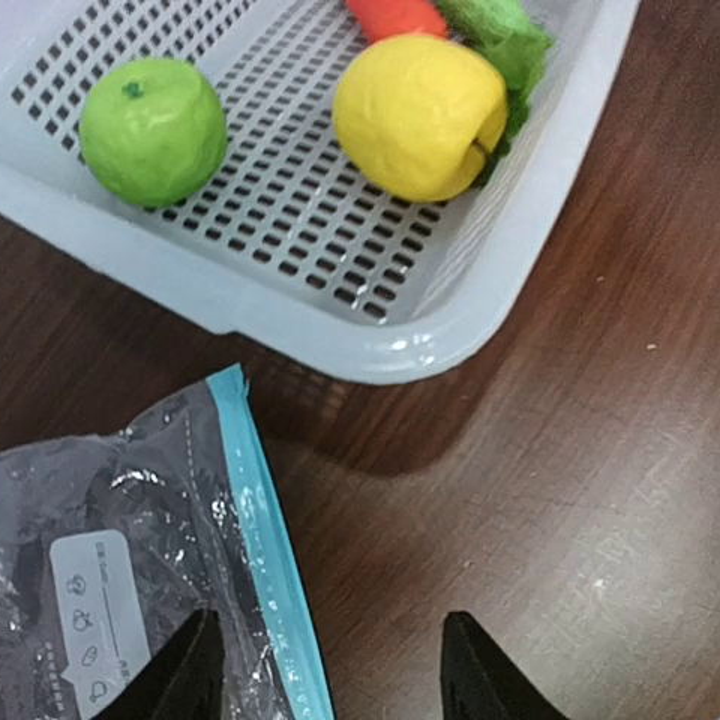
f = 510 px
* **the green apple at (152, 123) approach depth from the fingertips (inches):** 6.4
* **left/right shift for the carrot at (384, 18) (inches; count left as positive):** -1.1
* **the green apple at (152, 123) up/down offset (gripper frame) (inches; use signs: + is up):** +4.2
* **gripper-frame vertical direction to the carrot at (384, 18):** up
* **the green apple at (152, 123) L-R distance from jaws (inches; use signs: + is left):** +3.2
